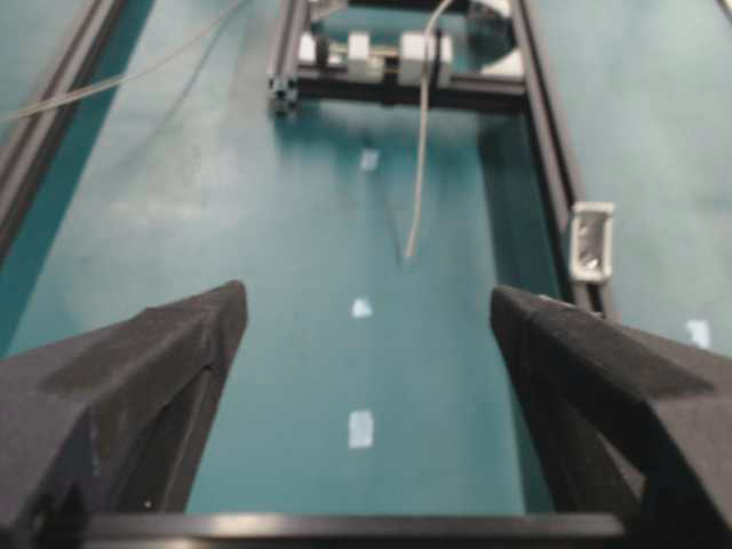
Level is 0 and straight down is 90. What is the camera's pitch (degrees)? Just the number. 48
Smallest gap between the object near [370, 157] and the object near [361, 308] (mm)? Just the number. 108
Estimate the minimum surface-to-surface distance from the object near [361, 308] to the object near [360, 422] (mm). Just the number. 56
